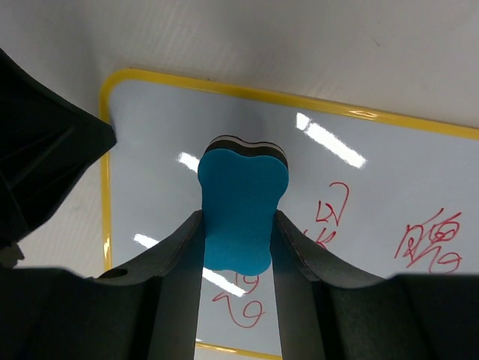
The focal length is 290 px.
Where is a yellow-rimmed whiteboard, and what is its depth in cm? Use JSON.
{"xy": [157, 127], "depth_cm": 18.0}
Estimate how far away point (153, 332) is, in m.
0.061
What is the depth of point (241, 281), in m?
0.223
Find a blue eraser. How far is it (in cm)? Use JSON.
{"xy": [241, 187], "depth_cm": 13.9}
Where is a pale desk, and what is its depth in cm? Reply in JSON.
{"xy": [299, 45], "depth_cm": 15.8}
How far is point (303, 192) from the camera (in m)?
0.191
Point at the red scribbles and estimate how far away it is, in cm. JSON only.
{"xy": [426, 244], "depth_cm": 20.1}
